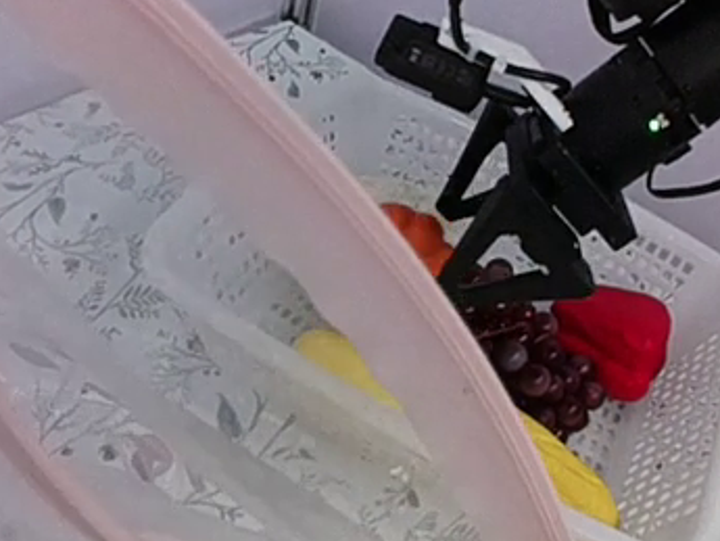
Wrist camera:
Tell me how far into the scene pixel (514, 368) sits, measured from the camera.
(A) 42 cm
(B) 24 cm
(A) 42 cm
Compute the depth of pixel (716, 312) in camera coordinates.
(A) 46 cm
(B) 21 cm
(A) 46 cm
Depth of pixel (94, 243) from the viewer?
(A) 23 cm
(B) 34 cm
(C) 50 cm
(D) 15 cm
(C) 50 cm
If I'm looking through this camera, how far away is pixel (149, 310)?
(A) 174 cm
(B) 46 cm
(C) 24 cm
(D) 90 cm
(B) 46 cm
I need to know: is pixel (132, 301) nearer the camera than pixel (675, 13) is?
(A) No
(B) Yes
(A) No
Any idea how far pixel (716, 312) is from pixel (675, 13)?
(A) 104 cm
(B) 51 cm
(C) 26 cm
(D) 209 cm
(C) 26 cm
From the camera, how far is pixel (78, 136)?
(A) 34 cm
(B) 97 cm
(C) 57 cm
(C) 57 cm
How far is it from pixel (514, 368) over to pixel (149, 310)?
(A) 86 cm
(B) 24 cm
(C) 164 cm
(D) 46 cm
(B) 24 cm
